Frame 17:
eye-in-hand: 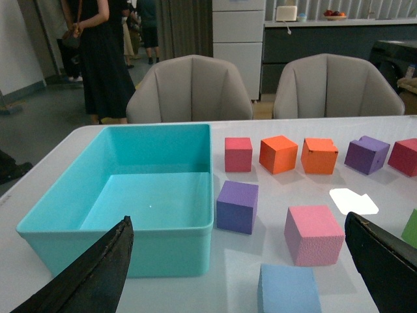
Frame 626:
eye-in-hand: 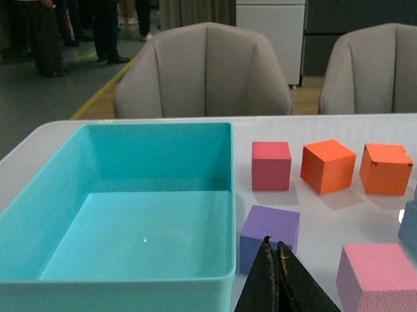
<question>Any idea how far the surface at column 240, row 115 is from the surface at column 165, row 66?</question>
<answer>253 mm</answer>
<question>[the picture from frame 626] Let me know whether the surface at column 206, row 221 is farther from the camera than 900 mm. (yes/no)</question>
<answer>no</answer>
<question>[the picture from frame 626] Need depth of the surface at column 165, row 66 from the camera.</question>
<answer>1044 mm</answer>
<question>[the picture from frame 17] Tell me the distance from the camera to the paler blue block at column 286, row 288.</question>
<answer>279 mm</answer>
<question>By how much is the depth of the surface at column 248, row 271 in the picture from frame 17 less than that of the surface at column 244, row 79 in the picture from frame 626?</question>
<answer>650 mm</answer>
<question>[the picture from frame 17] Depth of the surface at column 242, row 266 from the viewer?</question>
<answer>379 mm</answer>
